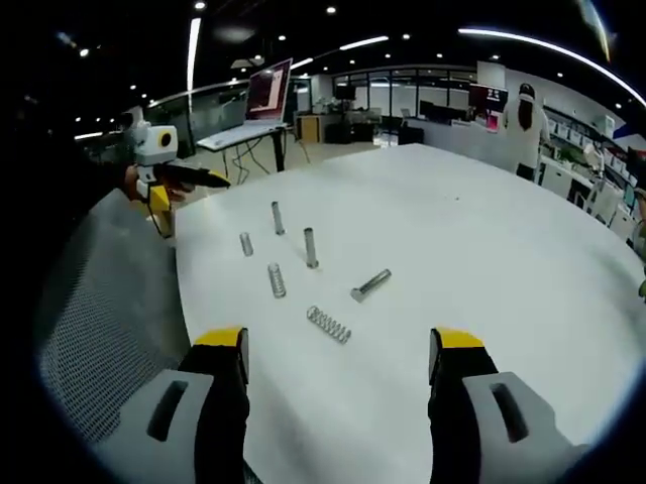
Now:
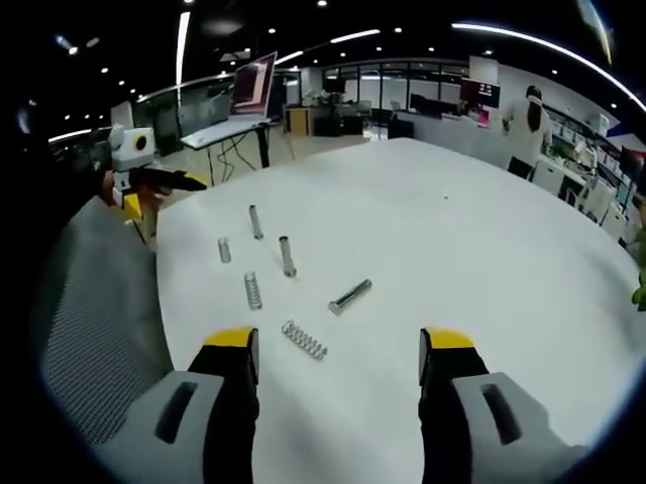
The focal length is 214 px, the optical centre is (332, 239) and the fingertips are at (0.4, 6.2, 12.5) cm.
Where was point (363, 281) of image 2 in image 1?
[383, 271]
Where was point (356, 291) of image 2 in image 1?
[377, 280]
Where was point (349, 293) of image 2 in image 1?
[371, 281]
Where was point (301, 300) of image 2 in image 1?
[324, 289]
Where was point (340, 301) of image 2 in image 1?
[363, 288]
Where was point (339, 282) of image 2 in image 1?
[360, 272]
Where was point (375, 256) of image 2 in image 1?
[393, 250]
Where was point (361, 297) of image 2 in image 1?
[382, 285]
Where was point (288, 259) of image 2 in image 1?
[311, 250]
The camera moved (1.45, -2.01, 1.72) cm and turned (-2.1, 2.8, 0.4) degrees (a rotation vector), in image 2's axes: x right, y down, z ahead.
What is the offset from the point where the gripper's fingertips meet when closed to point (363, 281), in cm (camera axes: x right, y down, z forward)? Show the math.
Same point in image 1: (383, 271)
Lens distortion: small
Corrected for the turn = (383, 271) rotated by (2.1, -2.8, -0.4) degrees = (372, 262)
Shift in y = 262 - 281 = -19 px
Pixels from centre = 262 - 239 = 23 px
Depth = (focal length * move down - pixels from centre * move ahead) / shift = (214 * (-2.01) - 23 * 1.72) / (-19) = (-430.14 - 39.56) / (-19) = -469.7 / (-19) = 24.7 cm
Right of the camera: about 3.7 cm
Down from the camera: about 5.0 cm
From the fingertips = (right, down, depth) - fingertips = (3.7, 5.0, 24.7) - (0.4, 6.2, 12.5) = (3.3, -1.2, 12.2) cm
Would the fingertips close on that exact spot? no
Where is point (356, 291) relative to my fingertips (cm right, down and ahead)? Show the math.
Same point in image 1: (377, 280)
Lens distortion: small
Corrected for the turn = (377, 280) rotated by (2.1, -2.8, -0.4) degrees = (366, 271)
Shift in y = 271 - 291 = -20 px
Pixels from centre = 271 - 239 = 32 px
Depth = (focal length * move down - pixels from centre * move ahead) / shift = (214 * (-2.01) - 32 * 1.72) / (-20) = (-430.14 - 55.04) / (-20) = -485.18 / (-20) = 24.3 cm
Right of the camera: about 2.8 cm
Down from the camera: about 6.1 cm
From the fingertips = (right, down, depth) - fingertips = (2.8, 6.1, 24.3) - (0.4, 6.2, 12.5) = (2.4, -0.1, 11.8) cm
Would the fingertips close on that exact spot? no
